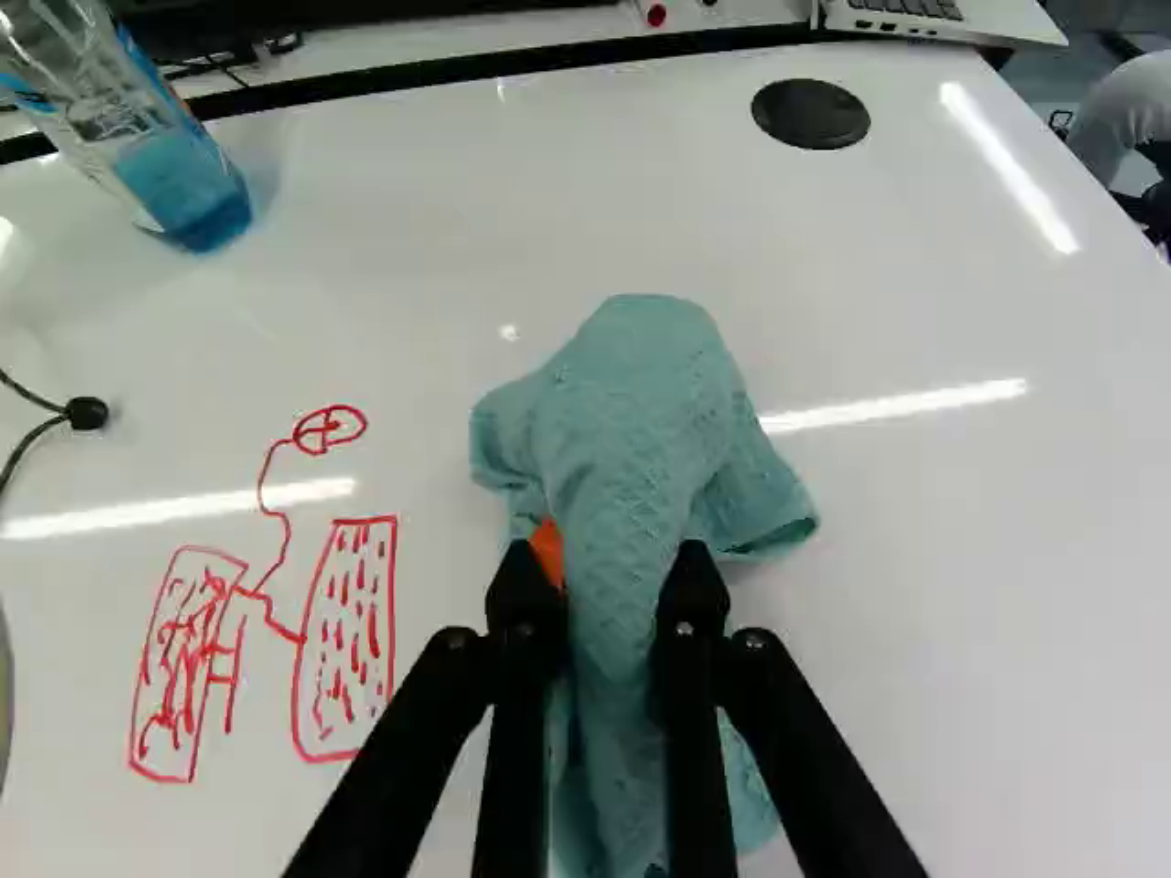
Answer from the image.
Operator: Give the position of the red drawing in the camera frame (x right, y down, z forward), in centimeters.
Robot: [-11.0, 9.4, 18.6]
Operator: With axes x right, y down, z forward, give the vector in centimeters that goes from the camera to the black disc.
Robot: [16.2, -25.9, 33.2]
